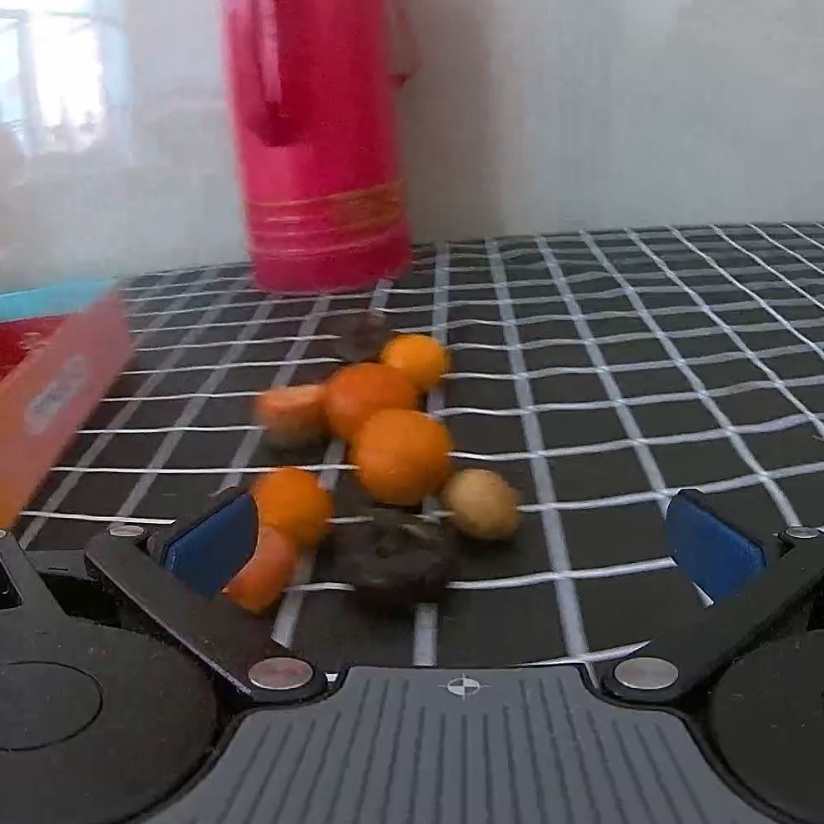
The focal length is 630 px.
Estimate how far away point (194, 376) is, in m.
0.36
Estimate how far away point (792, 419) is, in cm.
27.0
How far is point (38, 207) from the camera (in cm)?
59.0
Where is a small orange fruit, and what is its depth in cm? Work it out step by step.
Location: (411, 352)
Edge pixels: (392, 338), (441, 376)
Apparent size = √((441 - 392)² + (376 - 338)²) = 62 px
Physical size ≈ 3.2 cm
Distance from the camera = focal length × physical size / apparent size = 630 × 3.2 / 62 = 32.5 cm
